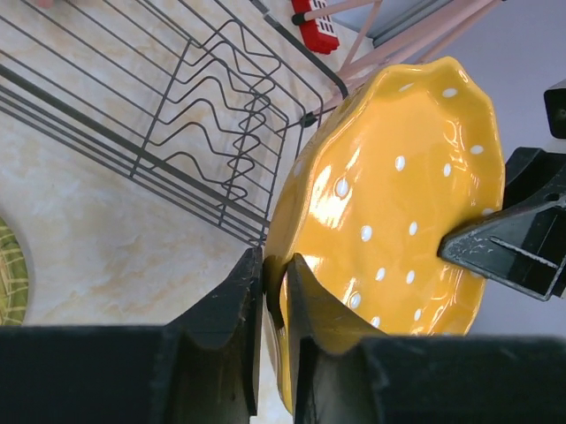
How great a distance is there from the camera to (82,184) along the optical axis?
0.353 metres

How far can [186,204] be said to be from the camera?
1.402ft

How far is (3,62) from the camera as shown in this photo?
33.1 centimetres

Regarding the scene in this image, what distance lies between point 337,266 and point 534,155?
0.196 m

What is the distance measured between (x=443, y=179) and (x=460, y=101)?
0.147 feet

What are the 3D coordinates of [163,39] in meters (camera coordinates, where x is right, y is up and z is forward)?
(-0.147, 0.212, 0.461)

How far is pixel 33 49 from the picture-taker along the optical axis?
1.151 ft

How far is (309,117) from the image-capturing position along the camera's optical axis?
0.606 meters

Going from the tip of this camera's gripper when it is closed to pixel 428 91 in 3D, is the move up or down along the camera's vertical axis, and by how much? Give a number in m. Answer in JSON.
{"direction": "up", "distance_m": 0.080}

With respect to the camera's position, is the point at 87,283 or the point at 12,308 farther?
the point at 87,283

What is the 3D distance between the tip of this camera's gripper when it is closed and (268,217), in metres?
0.365

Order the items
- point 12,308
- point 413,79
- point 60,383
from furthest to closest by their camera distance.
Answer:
1. point 12,308
2. point 413,79
3. point 60,383

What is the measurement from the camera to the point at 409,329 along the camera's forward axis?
235 mm

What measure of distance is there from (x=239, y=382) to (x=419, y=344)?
1.69 inches

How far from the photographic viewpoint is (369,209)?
0.189 meters

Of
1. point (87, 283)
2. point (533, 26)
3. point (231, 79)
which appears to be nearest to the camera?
point (87, 283)

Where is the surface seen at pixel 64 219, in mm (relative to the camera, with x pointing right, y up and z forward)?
(-196, -7, 335)

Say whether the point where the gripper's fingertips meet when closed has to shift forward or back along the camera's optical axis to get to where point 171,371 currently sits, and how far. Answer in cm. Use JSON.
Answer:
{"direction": "back", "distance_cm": 11.5}

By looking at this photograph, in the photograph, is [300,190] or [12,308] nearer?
[300,190]

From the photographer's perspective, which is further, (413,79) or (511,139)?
(511,139)

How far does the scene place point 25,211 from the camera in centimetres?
31.5

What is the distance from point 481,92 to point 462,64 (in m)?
0.688

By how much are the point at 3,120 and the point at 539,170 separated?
432 millimetres

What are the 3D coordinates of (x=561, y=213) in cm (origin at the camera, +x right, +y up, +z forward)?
(18.1, -0.1, 25.0)

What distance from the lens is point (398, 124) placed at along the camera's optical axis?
0.617ft

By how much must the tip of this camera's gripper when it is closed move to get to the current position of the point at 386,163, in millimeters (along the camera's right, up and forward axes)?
(55, 43, 40)

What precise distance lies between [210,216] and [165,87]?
16.1cm
